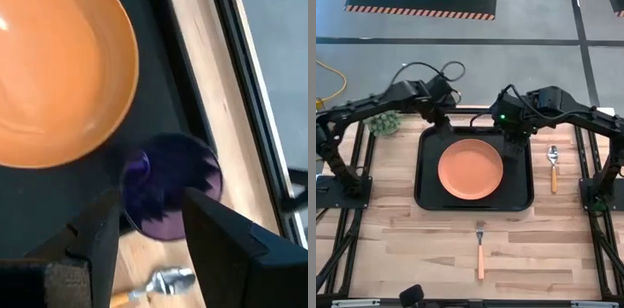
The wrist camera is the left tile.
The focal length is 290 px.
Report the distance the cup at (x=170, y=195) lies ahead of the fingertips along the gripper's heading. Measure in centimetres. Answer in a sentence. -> Ignoring sideways offset, the cup at (x=170, y=195) is ahead of the fingertips along the gripper's pointing direction by 12.3cm.
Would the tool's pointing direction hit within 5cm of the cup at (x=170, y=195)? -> No
